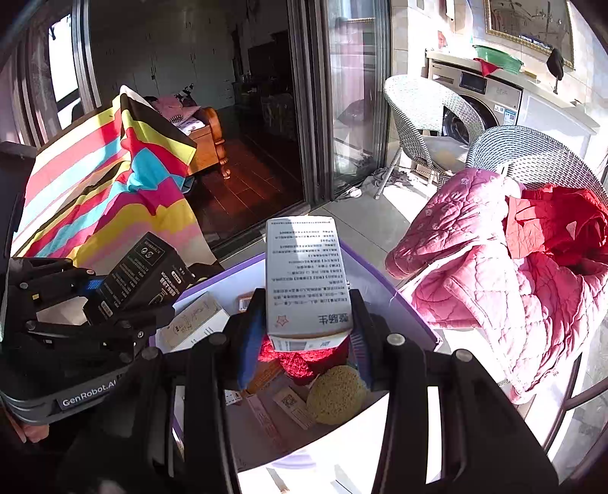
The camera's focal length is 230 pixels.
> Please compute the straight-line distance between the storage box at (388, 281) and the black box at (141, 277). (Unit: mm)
~265 mm
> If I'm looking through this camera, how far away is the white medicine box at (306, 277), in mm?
The depth is 110 mm.
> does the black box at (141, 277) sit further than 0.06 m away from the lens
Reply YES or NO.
YES
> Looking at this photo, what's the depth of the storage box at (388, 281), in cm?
Its depth is about 28.1 cm.
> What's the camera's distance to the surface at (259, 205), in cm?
138.1 cm from the camera.
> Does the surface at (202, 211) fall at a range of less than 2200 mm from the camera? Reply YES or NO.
YES
